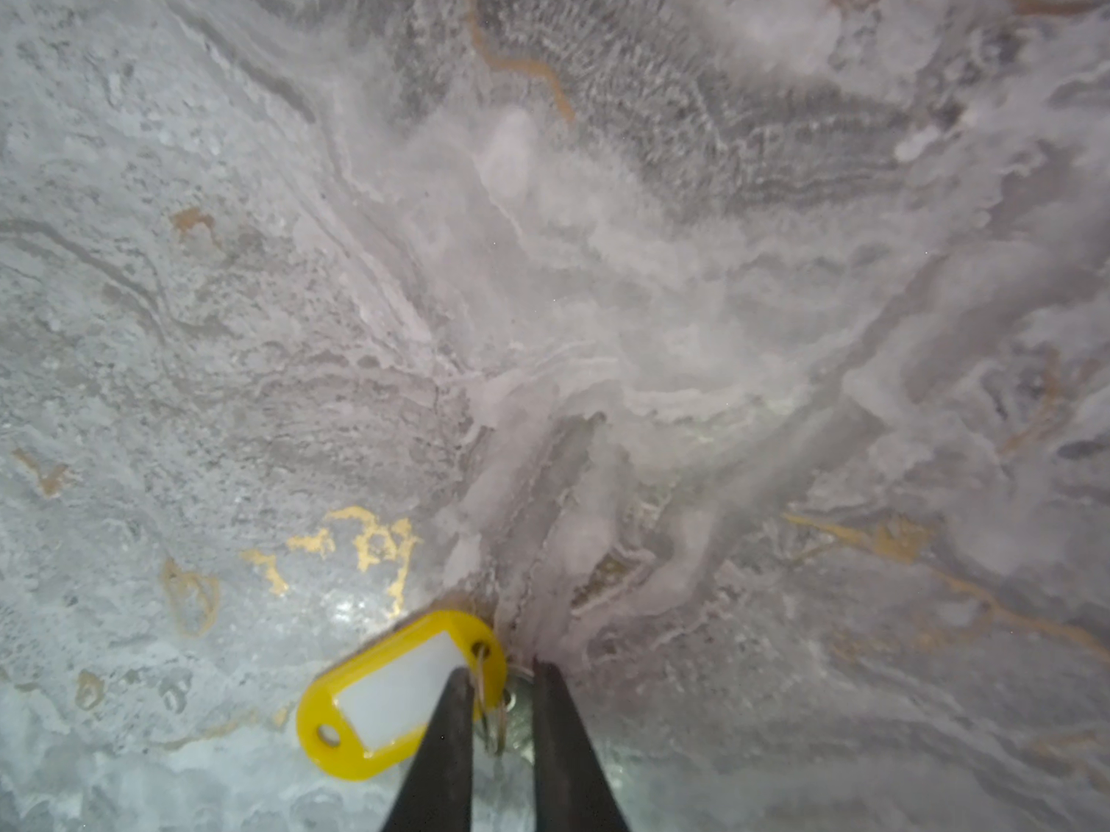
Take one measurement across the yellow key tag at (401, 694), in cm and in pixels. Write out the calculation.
Real span ≈ 4.9 cm
Edge pixels: (303, 749), (496, 641)
Apparent span = √((496 - 303)² + (749 - 641)²) = 221 px
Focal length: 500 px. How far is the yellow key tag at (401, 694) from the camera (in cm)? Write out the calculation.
Depth = focal length · real span / apparent span = 500 · 4.9 / 221 = 11.1 cm
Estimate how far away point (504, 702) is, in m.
0.102
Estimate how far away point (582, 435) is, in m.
0.097
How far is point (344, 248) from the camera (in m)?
0.100
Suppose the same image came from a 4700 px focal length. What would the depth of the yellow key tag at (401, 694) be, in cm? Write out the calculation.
Depth = focal length · real span / apparent span = 4700 · 4.9 / 221 = 104.2 cm
